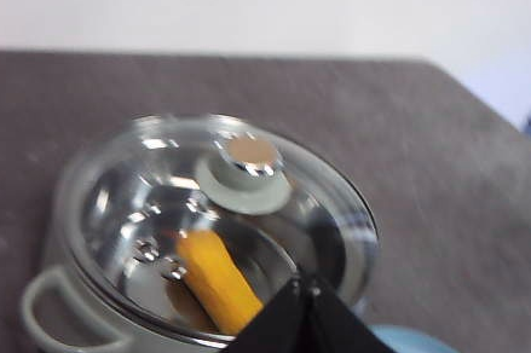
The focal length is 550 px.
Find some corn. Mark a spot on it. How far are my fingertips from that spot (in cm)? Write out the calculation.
Where the fingertips would meet: pixel (305, 291), depth ~ 13.3 cm
Corn: pixel (218, 279), depth ~ 43.2 cm
Ahead = object depth - fingertip depth = 43.2 - 13.3 = 29.9 cm
Right of the fingertips ~ -6.9 cm
Down from the fingertips ~ 5.1 cm
Distance = sqrt(ahead**2 + right**2 + down**2) = sqrt(29.9**2 + (-6.9)**2 + 5.1**2) = 31.1 cm
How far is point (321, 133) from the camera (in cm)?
82.2
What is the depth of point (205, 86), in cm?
82.2
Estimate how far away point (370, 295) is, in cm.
59.6
